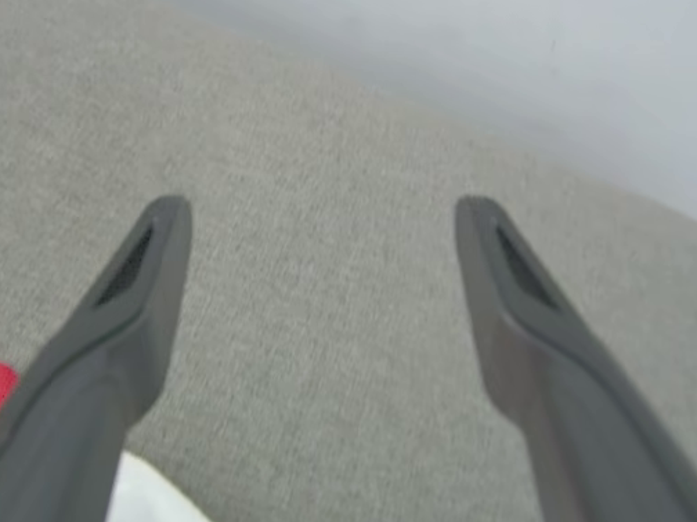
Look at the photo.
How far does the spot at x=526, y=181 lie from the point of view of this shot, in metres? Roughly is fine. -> ~0.36 metres
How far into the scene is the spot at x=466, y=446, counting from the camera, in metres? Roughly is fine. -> ~0.27 metres
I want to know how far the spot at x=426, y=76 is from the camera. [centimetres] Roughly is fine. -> ~55 centimetres
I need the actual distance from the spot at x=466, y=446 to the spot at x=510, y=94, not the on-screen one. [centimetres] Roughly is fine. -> ~36 centimetres
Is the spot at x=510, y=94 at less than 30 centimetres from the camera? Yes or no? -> no
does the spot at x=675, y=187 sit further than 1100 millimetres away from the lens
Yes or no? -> no
